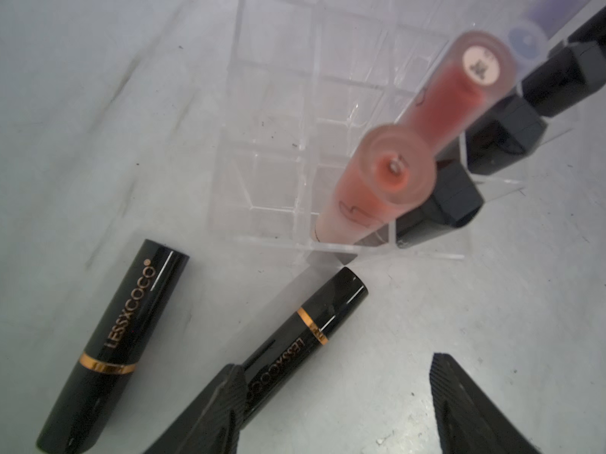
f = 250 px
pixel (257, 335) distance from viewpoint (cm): 13
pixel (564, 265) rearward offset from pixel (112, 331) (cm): 5
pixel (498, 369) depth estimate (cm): 14
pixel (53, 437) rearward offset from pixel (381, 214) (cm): 4
